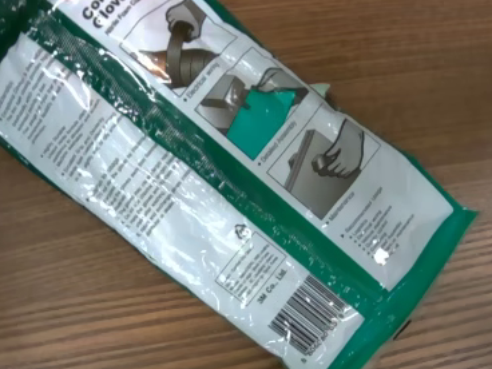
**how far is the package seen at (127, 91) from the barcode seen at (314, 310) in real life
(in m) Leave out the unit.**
0.147

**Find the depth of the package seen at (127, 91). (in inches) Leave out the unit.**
8.4

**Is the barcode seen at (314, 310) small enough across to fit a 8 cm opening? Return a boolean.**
true

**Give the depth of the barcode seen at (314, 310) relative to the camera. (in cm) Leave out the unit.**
23.2

